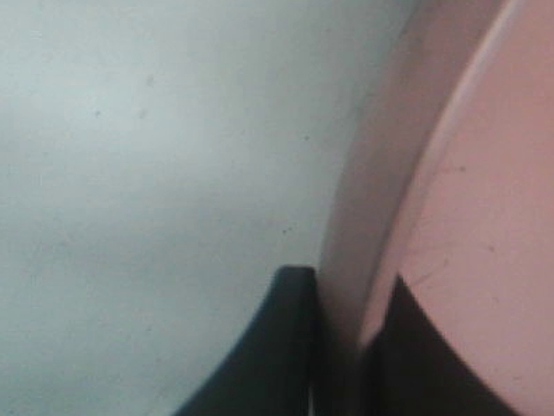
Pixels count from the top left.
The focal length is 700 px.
| line length the surface at (x=244, y=352) to the surface at (x=156, y=235) | 14 cm |
| line length the surface at (x=310, y=129) to the surface at (x=479, y=272) | 12 cm |
| line length the surface at (x=494, y=344) to the surface at (x=177, y=250) | 12 cm |
| the surface at (x=494, y=344) observed depth | 14 cm |
| depth diff the surface at (x=9, y=42) - the surface at (x=244, y=352) | 10 cm |
